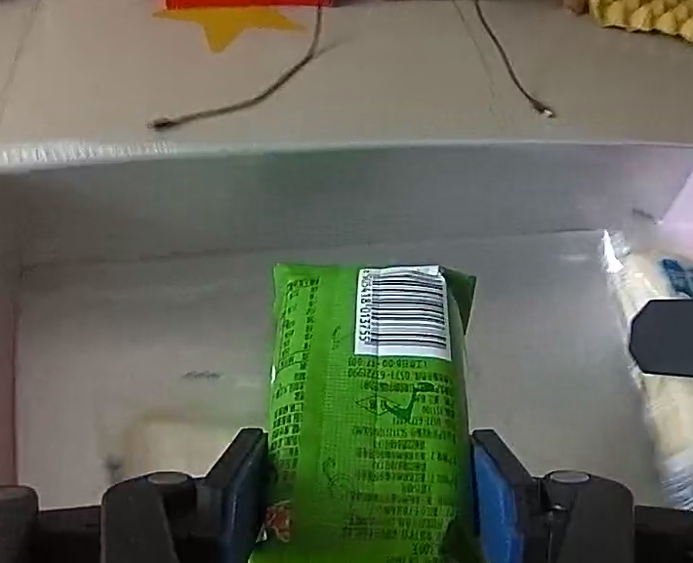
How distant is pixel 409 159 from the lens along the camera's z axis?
221 mm

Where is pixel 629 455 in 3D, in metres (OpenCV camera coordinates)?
(0.089, 0.055, 0.213)

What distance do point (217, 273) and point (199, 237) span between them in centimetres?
1.3

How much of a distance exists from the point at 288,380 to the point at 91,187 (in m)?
0.09

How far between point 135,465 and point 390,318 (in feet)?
0.28

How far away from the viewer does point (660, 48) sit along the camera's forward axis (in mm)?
1023

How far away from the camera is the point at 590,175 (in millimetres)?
246

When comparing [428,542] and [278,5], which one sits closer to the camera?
[428,542]

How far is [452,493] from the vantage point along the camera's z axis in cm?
13.3

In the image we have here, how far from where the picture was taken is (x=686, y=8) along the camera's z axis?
105.7 centimetres

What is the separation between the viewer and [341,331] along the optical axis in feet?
0.51

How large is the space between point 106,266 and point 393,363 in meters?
0.11

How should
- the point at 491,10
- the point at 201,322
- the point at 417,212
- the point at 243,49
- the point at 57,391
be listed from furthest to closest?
the point at 491,10 → the point at 243,49 → the point at 417,212 → the point at 201,322 → the point at 57,391

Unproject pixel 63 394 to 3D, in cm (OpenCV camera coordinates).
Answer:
(-8.0, 3.2, 19.4)

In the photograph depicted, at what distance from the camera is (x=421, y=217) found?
0.24 m

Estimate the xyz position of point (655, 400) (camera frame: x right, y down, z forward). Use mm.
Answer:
(98, 38, 214)

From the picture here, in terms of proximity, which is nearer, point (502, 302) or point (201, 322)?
point (201, 322)

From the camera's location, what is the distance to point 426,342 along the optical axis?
0.501 feet

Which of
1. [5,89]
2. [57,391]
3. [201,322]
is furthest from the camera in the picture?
[5,89]

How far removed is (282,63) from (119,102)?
20.2 cm

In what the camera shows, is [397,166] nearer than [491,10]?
Yes

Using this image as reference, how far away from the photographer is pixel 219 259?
0.23m

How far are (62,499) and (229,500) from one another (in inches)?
3.60
